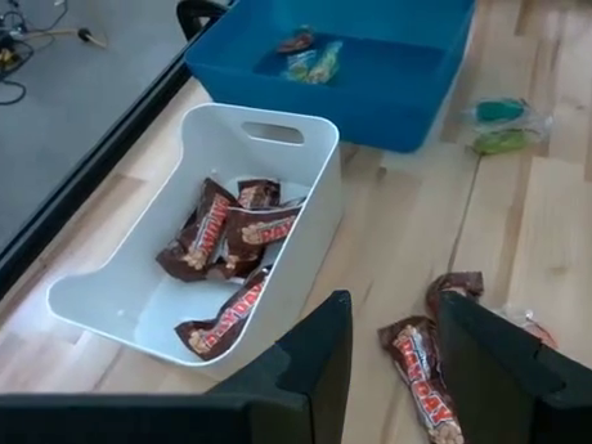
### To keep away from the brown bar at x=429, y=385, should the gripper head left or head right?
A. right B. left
B. left

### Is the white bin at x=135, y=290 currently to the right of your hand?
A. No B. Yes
A. No

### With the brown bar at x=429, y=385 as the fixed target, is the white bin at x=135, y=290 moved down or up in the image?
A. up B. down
B. down

